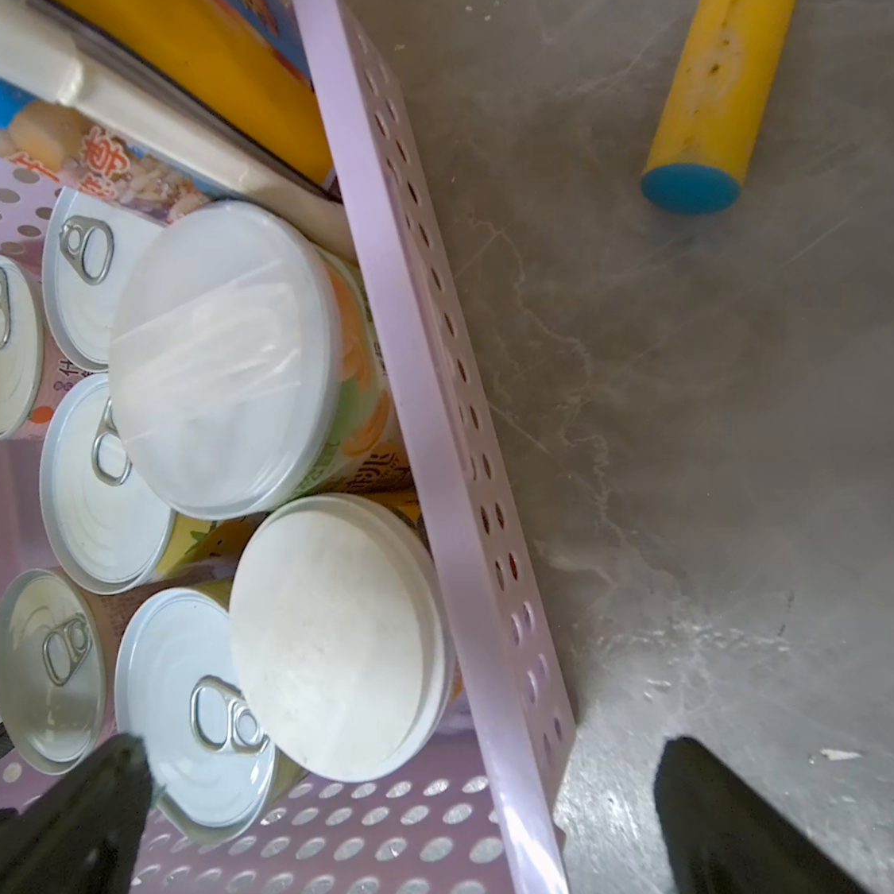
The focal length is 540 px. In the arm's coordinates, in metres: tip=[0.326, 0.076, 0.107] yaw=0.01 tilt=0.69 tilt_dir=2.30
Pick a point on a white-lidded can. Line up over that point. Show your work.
White-lidded can: at (330, 640)
Going straight down, the gripper lands at: (461, 699)
Error right in the image ≈ -0.033 m
Error up in the image ≈ 0.008 m
Image right, in the arm's axes = (cos(yaw), sin(yaw)) = (cos(0.01), sin(0.01)) = (1.000, 0.010)
Image up, in the arm's axes = (-sin(yaw), cos(yaw)) = (-0.010, 1.000)
Move = error right · image right + error up · image up = -0.033 · (1.000, 0.010) + 0.008 · (-0.010, 1.000) = (-0.033, 0.008) m
Goal = tip + move = (0.326, 0.076) + (-0.033, 0.008) = (0.293, 0.084) m
Distance to move = √((-0.033)² + 0.008²) = 0.034 m
Lined up before the move (within 0.02 m)? 0.034 ≥ 0.02, so no
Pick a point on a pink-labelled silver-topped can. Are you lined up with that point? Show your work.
Pink-labelled silver-topped can: at (51, 673)
Going straight down, the gripper lands at: (461, 699)
Error right in the image ≈ -0.186 m
Error up in the image ≈ -0.029 m (as if seen from straight overhead; perspective puts the point's pixel above the landing spot)
Image right, in the arm's axes = (cos(yaw), sin(yaw)) = (cos(0.01), sin(0.01)) = (1.000, 0.010)
Image up, in the arm's axes = (-sin(yaw), cos(yaw)) = (-0.010, 1.000)
Move = error right · image right + error up · image up = -0.186 · (1.000, 0.010) + (-0.029) · (-0.010, 1.000) = (-0.186, -0.031) m
Goal = tip + move = (0.326, 0.076) + (-0.186, -0.031) = (0.140, 0.045) m
Distance to move = √((-0.186)² + (-0.031)²) = 0.189 m
Lined up (within 0.02 m)? 0.189 ≥ 0.02, so no
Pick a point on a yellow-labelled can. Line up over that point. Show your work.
Yellow-labelled can: at (191, 723)
Going straight down, the gripper lands at: (461, 699)
Error right in the image ≈ -0.097 m
Error up in the image ≈ -0.029 m
Image right, in the arm's axes = (cos(yaw), sin(yaw)) = (cos(0.01), sin(0.01)) = (1.000, 0.010)
Image up, in the arm's axes = (-sin(yaw), cos(yaw)) = (-0.010, 1.000)
Move = error right · image right + error up · image up = -0.097 · (1.000, 0.010) + (-0.029) · (-0.010, 1.000) = (-0.097, -0.030) m
Goal = tip + move = (0.326, 0.076) + (-0.097, -0.030) = (0.229, 0.046) m
Distance to move = √((-0.097)² + (-0.030)²) = 0.102 m
Lined up before the move (within 0.02 m)? 0.102 ≥ 0.02, so no
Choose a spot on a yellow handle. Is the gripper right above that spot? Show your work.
Yellow handle: at (711, 87)
Going straight down, the gripper lands at: (461, 699)
Error right in the image ≈ 0.053 m
Error up in the image ≈ 0.145 m
Image right, in the arm's axes = (cos(yaw), sin(yaw)) = (cos(0.01), sin(0.01)) = (1.000, 0.010)
Image up, in the arm's axes = (-sin(yaw), cos(yaw)) = (-0.010, 1.000)
Move = error right · image right + error up · image up = 0.053 · (1.000, 0.010) + 0.145 · (-0.010, 1.000) = (0.052, 0.146) m
Goal = tip + move = (0.326, 0.076) + (0.052, 0.146) = (0.378, 0.222) m
Distance to move = √(0.052² + 0.146²) = 0.155 m
Lined up (within 0.02 m)? 0.155 ≥ 0.02, so no
